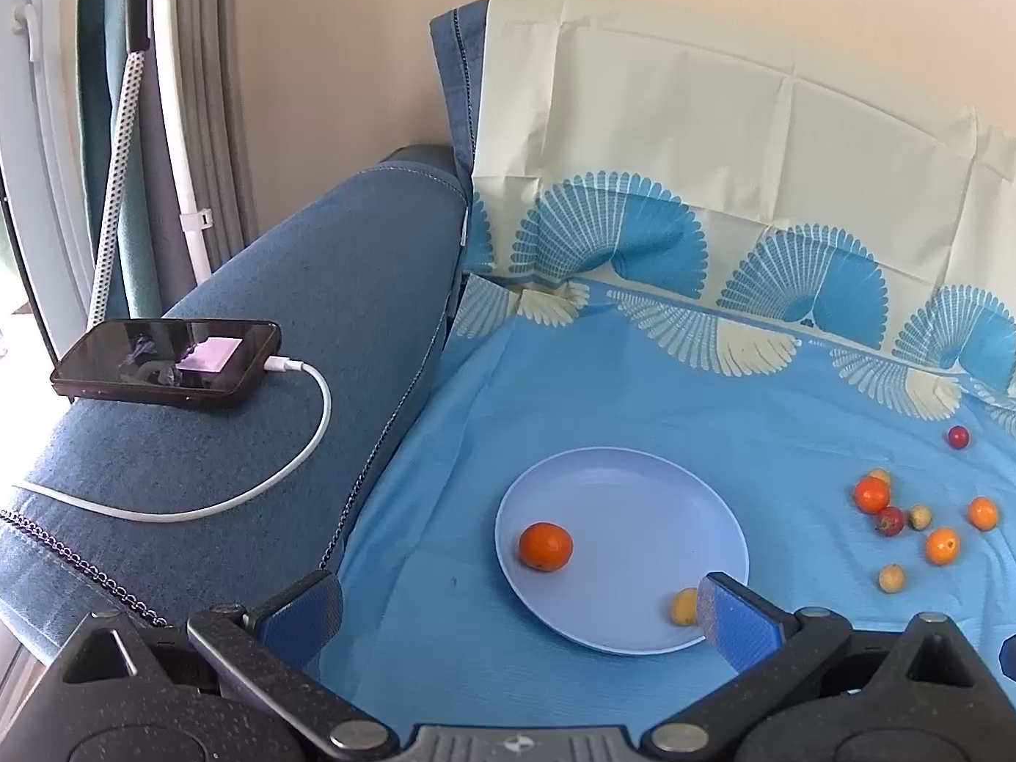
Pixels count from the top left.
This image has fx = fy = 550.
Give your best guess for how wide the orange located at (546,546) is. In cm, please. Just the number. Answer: 3.9
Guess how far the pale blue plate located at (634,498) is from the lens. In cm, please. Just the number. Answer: 44.2
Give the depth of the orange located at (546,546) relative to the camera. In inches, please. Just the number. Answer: 14.7
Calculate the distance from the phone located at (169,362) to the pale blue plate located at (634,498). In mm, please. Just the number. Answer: 358
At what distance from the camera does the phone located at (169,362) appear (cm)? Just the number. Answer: 27.1
